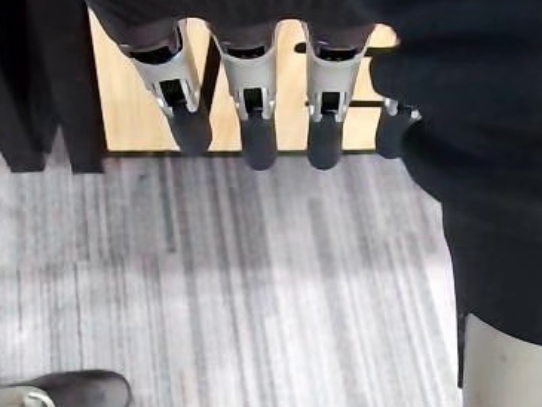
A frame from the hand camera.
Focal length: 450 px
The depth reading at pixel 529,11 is two inches.
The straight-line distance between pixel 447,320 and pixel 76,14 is twenty-four inches.
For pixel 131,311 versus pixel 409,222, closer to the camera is pixel 131,311.
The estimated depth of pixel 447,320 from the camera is twenty-seven inches.
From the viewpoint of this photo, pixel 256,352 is twenty-four inches away.
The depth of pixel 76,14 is sixteen inches.
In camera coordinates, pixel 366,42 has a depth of five inches.
